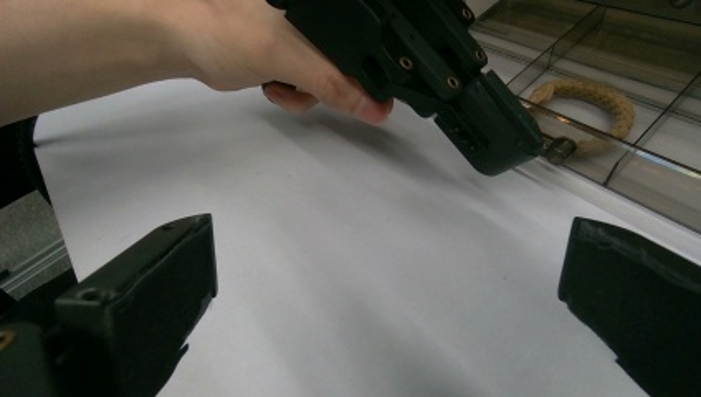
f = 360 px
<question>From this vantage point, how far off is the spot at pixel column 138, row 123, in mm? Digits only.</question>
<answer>295</answer>
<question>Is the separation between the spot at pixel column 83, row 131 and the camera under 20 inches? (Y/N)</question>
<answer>Y</answer>
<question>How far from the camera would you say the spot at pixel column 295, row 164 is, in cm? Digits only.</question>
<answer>22.8</answer>
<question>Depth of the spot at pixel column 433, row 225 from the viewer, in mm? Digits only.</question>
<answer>182</answer>
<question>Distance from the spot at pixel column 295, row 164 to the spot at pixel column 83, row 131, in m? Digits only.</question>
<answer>0.209</answer>
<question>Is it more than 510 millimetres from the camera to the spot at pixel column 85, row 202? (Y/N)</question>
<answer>N</answer>
